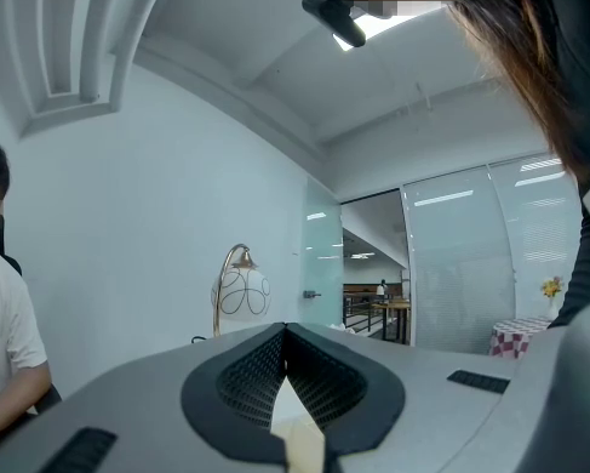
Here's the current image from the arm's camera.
> How far is the spot at column 359, row 248 from where the picture was taken (m)?
Estimated at 3.04 meters.
> How much distance separates the camera from the spot at column 187, row 183 (m)?
The camera is 1.10 meters from the spot at column 187, row 183.
> What's the distance to the spot at column 337, row 107 from the camera position (m)?
Looks like 2.41 meters.
> Given the spot at column 172, row 184 and the spot at column 218, row 93, return the one closer to the camera.
Looks like the spot at column 172, row 184.
> Tell which is farther away: the spot at column 307, row 283 or the spot at column 280, row 305.
The spot at column 307, row 283, I'd say.
> Find the real distance, not the image one, between the spot at column 187, row 183 and the spot at column 280, row 305. Use m.
It's about 1.25 meters.
> Please determine how far apart the spot at column 218, row 93 and the spot at column 307, row 283 are. Use m.
2.24 meters or so.
